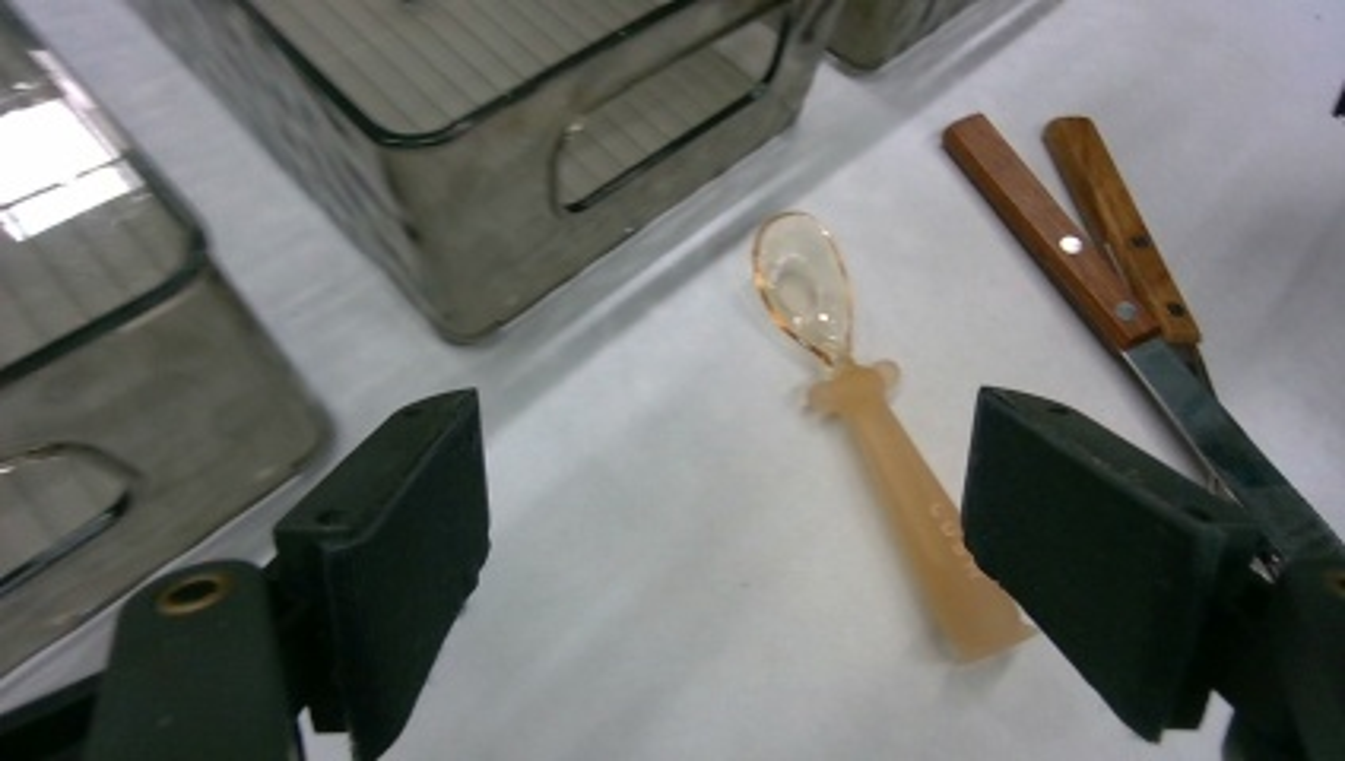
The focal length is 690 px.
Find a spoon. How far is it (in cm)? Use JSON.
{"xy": [800, 277], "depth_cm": 21.7}
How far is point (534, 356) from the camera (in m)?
0.192
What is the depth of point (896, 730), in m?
0.161
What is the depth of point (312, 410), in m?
0.160
